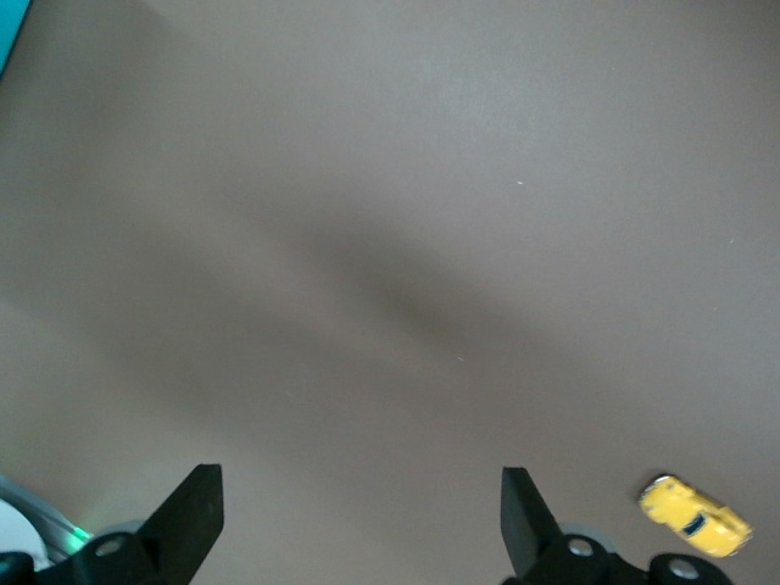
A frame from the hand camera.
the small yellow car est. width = 47 mm
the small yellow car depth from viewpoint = 449 mm
